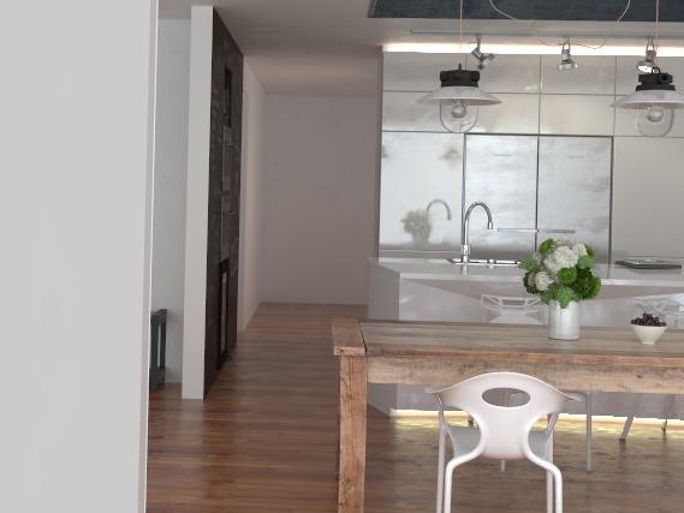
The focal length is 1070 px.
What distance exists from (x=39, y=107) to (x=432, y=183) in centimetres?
613

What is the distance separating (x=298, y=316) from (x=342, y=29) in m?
4.58

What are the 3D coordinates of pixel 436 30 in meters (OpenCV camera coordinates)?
(0.67, -1.59, 7.50)

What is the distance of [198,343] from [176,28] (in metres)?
2.18

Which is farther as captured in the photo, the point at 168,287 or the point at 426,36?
the point at 426,36

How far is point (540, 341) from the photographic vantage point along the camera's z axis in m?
4.57

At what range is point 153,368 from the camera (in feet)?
22.9

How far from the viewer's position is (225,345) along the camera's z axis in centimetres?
810

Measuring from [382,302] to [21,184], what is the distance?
4465mm

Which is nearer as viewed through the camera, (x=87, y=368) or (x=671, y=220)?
(x=87, y=368)

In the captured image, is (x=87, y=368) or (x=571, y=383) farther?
(x=571, y=383)

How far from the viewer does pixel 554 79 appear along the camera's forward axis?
27.0 feet

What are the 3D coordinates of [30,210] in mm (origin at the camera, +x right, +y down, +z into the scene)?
(-689, -100, 2314)

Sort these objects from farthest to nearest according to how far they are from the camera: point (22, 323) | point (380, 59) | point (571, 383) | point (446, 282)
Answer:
point (380, 59)
point (446, 282)
point (571, 383)
point (22, 323)

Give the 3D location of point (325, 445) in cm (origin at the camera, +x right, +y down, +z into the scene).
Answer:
(-9, 100, 572)

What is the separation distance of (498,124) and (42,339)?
632 cm

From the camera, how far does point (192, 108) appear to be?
6.71 m

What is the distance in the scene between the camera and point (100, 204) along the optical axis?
7.60 ft

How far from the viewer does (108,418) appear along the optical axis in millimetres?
2344

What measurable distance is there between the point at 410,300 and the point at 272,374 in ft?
5.91

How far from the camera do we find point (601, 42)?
804 centimetres

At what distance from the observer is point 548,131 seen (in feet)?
27.1

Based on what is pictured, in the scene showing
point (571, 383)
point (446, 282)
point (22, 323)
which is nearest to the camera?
point (22, 323)
